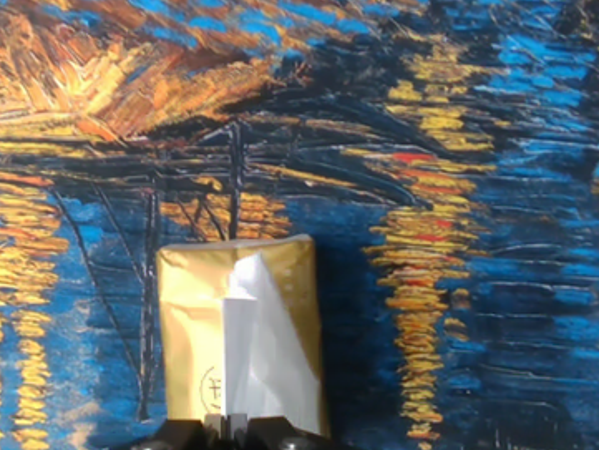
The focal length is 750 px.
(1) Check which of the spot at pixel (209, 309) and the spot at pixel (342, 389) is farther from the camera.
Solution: The spot at pixel (342, 389).
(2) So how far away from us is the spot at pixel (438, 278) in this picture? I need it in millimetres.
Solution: 466 mm.
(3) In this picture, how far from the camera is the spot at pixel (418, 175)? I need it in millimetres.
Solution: 466 mm.
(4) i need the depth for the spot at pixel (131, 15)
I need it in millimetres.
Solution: 460 mm.
